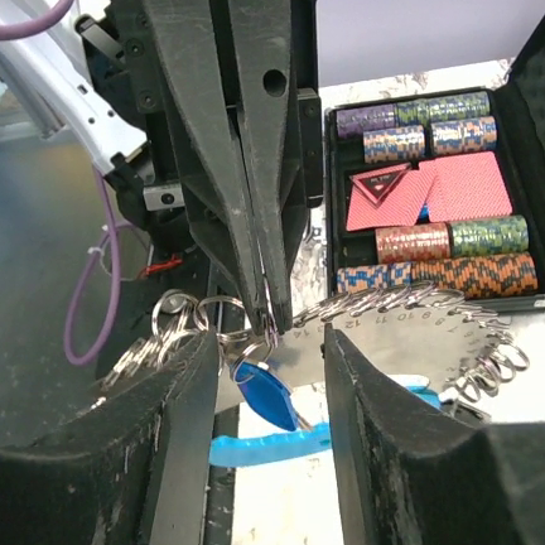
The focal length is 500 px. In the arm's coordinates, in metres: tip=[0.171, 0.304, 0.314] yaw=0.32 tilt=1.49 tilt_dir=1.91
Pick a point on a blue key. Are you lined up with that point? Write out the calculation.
Blue key: at (266, 394)
Spot straight below the gripper: (283, 369)
Error right in the picture ~ -0.008 m
Error up in the picture ~ -0.005 m
Picture right, in the arm's axes = (cos(yaw), sin(yaw)) = (cos(0.32), sin(0.32)) = (0.949, 0.315)
Picture up, in the arm's axes = (-sin(yaw), cos(yaw)) = (-0.315, 0.949)
Move = error right * picture right + error up * picture up = -0.008 * (0.949, 0.315) + (-0.005) * (-0.315, 0.949) = (-0.006, -0.007) m
New position = tip + move = (0.171, 0.304) + (-0.006, -0.007) = (0.165, 0.297) m
Distance to move = sqrt((-0.006)**2 + (-0.007)**2) = 0.009 m
Lined up (within 0.02 m)? 0.009 < 0.02, so yes
